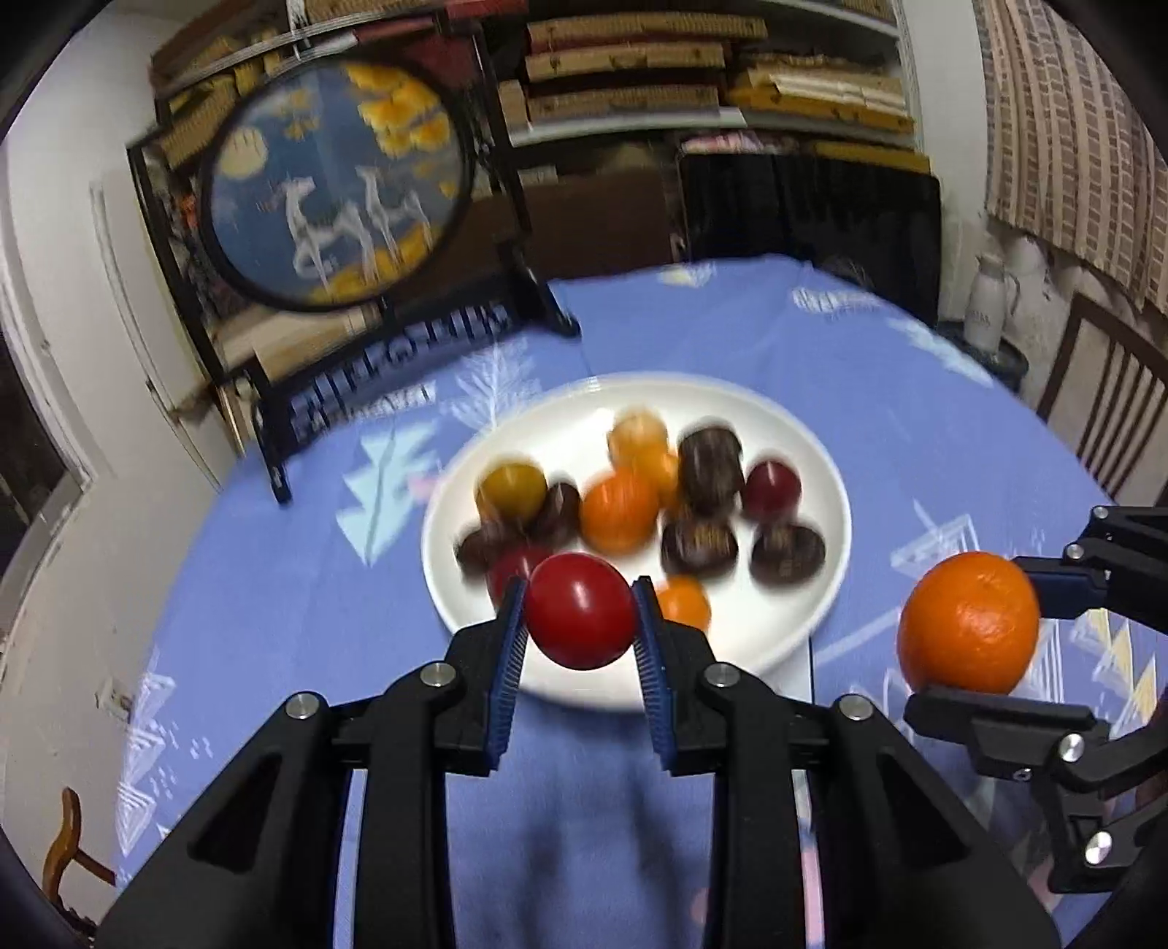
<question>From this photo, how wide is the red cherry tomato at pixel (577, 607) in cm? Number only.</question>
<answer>2.7</answer>
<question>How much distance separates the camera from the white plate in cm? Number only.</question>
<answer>20.8</answer>
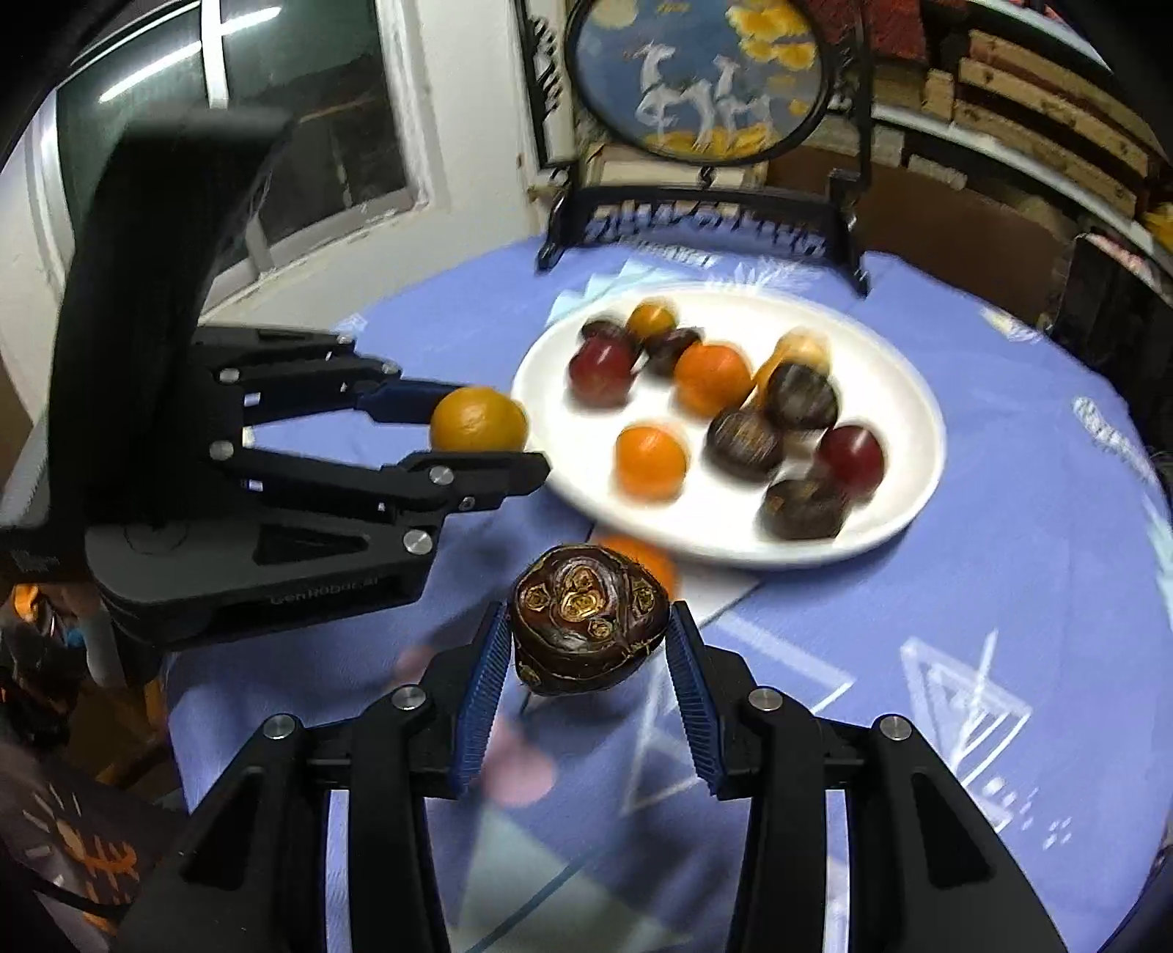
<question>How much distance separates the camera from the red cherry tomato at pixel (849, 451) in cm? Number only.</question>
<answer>18.9</answer>
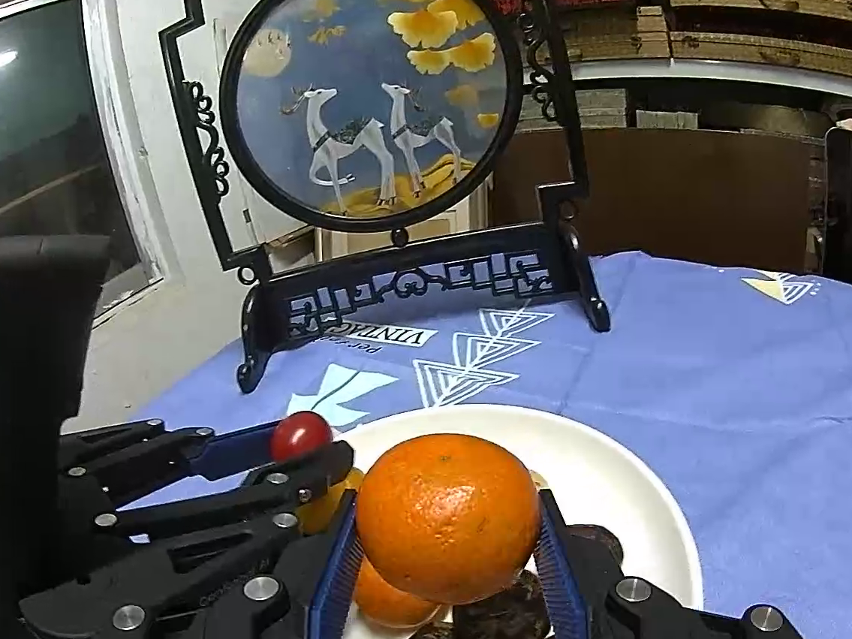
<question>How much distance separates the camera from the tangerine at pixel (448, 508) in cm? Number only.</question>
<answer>9.5</answer>
